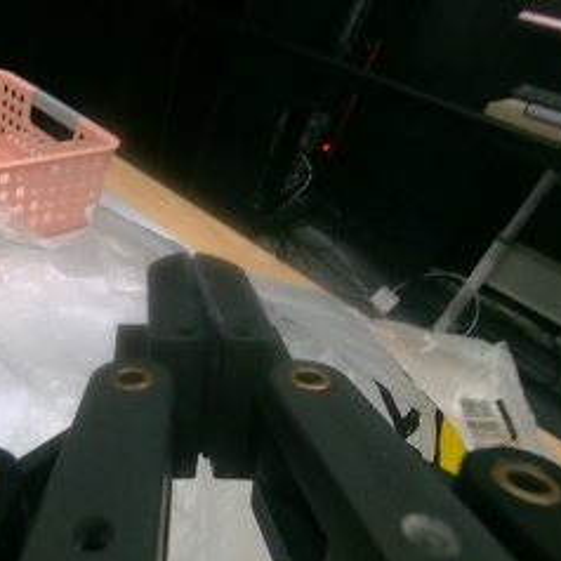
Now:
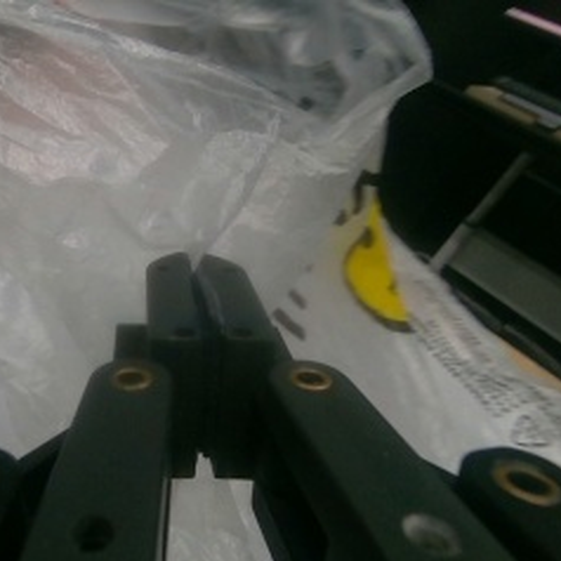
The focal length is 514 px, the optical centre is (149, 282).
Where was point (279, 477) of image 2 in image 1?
on the gripper
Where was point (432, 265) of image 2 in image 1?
[467, 285]
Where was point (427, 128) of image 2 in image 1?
[445, 141]
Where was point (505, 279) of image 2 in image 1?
[551, 295]
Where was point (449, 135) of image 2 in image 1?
[469, 147]
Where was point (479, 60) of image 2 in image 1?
[492, 65]
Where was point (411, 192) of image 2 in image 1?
[435, 209]
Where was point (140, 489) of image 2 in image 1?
on the gripper
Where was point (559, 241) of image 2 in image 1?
out of view
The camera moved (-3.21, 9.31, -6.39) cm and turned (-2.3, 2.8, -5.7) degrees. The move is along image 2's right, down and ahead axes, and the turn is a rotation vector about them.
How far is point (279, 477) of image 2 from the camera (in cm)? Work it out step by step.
In image 1: it moves with the camera, so can't triangulate
Depth ≈ 7.2 cm
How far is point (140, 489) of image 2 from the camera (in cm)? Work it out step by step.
In image 1: it moves with the camera, so can't triangulate
Depth ≈ 5.3 cm
